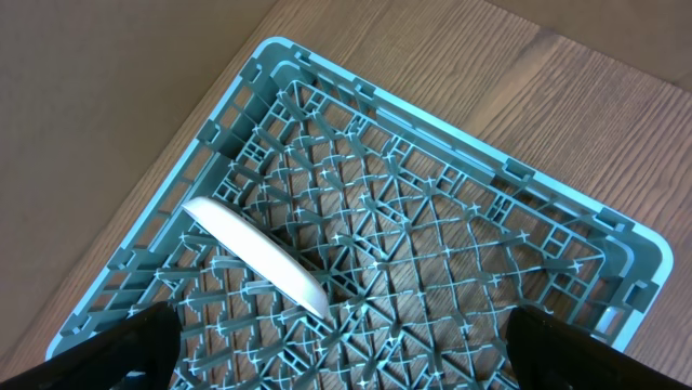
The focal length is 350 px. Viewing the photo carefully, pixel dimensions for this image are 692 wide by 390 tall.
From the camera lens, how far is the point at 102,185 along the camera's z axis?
513 mm

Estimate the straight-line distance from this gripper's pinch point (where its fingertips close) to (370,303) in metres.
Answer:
0.365

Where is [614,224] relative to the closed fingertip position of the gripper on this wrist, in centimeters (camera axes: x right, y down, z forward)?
(26.0, -0.5, 23.8)

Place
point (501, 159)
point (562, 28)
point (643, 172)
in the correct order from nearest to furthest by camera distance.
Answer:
point (501, 159) → point (643, 172) → point (562, 28)

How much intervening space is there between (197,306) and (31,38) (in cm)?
34.6

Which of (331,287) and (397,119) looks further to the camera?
(331,287)

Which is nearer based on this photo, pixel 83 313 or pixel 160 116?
pixel 83 313

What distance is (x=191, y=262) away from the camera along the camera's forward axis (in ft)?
1.640

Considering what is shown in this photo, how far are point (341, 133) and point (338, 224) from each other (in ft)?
0.408

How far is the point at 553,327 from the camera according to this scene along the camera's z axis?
76 mm

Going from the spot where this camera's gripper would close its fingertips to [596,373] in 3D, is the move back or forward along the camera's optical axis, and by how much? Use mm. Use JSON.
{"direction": "back", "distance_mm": 32}

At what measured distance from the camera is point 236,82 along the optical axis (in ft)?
1.434

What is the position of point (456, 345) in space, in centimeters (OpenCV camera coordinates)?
(13.4, 17.9, 41.2)

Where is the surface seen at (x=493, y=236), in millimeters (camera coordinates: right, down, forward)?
(183, 52, 425)

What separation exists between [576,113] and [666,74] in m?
0.108

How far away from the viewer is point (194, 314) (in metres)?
0.492

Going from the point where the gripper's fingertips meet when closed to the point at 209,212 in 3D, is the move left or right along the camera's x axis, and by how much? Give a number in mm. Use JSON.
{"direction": "left", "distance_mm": 131}

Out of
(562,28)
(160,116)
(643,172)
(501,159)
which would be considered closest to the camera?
(501,159)

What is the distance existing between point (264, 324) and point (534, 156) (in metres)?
0.413

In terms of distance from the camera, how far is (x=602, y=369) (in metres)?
0.062

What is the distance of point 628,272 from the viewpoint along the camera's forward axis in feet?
1.141

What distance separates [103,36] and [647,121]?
647 mm

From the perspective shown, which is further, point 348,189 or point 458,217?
point 348,189

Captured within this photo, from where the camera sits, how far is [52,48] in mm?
358

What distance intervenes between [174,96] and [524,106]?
0.498m

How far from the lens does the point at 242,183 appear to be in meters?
0.511

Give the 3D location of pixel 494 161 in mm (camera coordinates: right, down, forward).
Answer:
(153, -32, 354)
